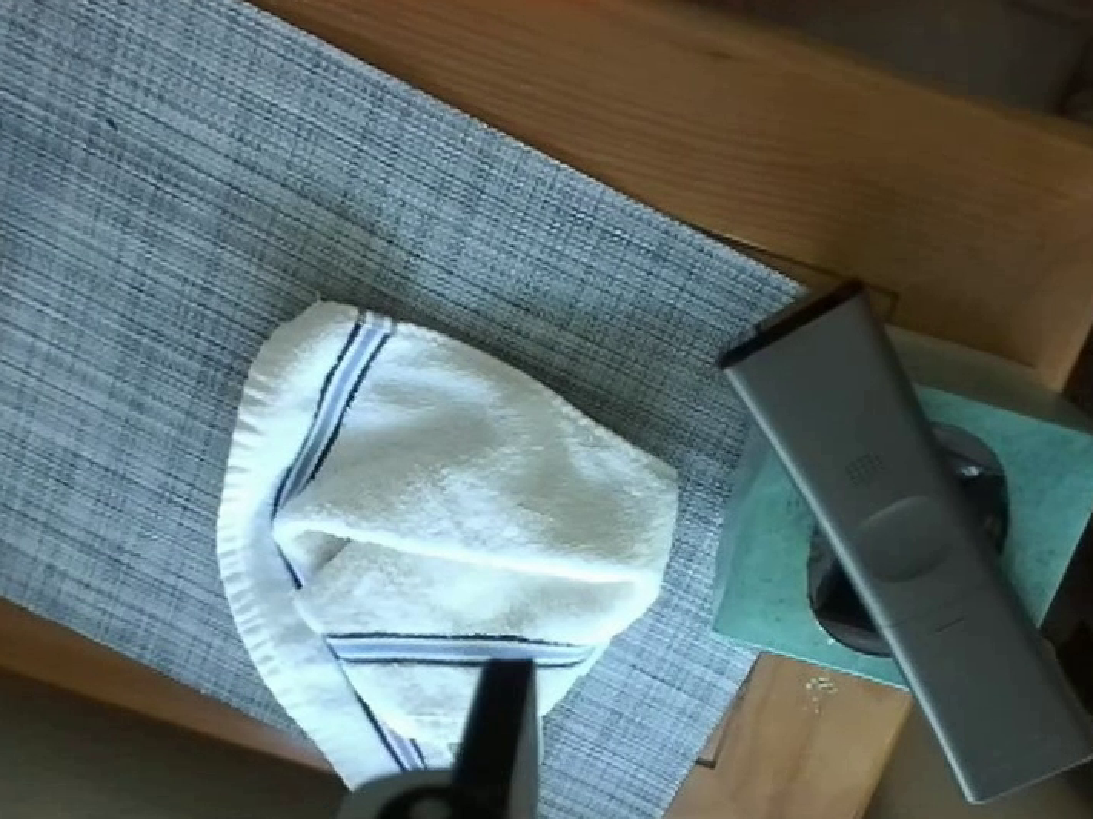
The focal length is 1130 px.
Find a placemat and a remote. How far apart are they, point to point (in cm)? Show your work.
Placemat: pixel (148, 195), depth: about 51.8 cm
Remote: pixel (918, 533), depth: about 39.7 cm
Difference in the image plane: about 36.0 cm
Depth difference = 51.8 - 39.7 = 12.1 cm
Distance = sqrt(difference in the image plane^2 + depth difference^2) = sqrt(36.0^2 + 12.1^2) = 38.0 cm
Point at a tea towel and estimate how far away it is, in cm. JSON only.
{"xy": [469, 521], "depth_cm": 53.7}
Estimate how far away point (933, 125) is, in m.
0.47
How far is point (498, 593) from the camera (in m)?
0.56
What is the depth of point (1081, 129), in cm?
46.9
